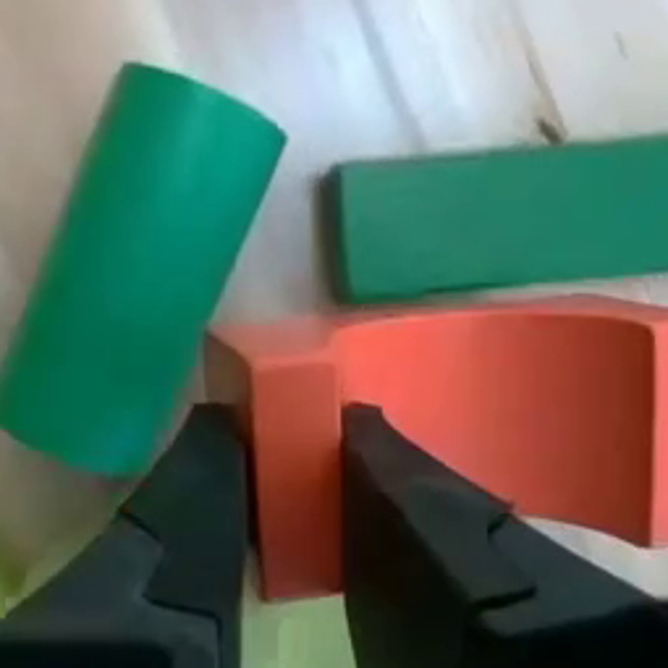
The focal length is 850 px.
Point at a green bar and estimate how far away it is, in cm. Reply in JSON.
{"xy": [603, 210], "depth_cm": 14.2}
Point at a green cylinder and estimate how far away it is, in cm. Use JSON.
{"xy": [184, 148], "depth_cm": 12.5}
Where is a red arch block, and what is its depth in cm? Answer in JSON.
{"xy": [556, 394], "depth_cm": 12.0}
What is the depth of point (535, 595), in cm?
6.0
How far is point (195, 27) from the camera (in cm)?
15.2
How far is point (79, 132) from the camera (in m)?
0.153
